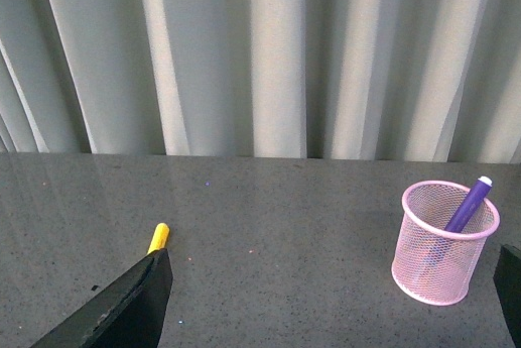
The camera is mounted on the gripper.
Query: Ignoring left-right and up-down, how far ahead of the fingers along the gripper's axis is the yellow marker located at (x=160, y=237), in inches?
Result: Around 11.6 in to go.
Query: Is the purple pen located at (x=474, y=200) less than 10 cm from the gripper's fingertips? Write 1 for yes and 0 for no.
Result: 0
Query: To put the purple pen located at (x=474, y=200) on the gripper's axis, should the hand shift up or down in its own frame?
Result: It's down in the gripper's frame.
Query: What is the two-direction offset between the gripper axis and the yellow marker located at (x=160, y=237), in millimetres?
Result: Go 160 mm left and 224 mm down.
